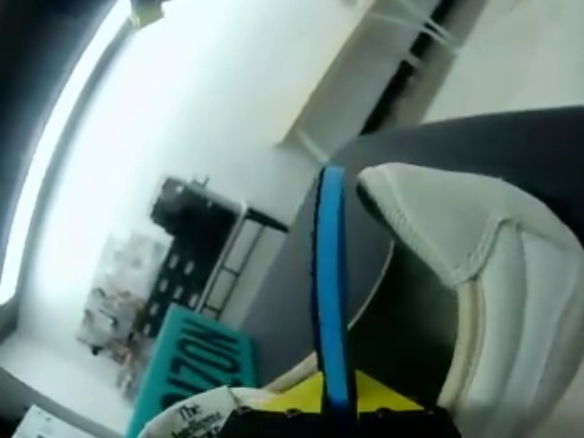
From the lens, pixel [559, 61] is about 1.2 m away.
The blue-edged insole at [333, 282] sits 0.1 m from the camera.
Ranking pixel [108, 160] and pixel [324, 388] by depth, the farther comes out as pixel [108, 160].
Between pixel [331, 125] and pixel [195, 207], the more distant from the lens is pixel [331, 125].
The camera's distance to pixel [83, 302] comes out to 2.9 m.
The camera's distance to pixel [346, 10] comes out to 2.8 m.
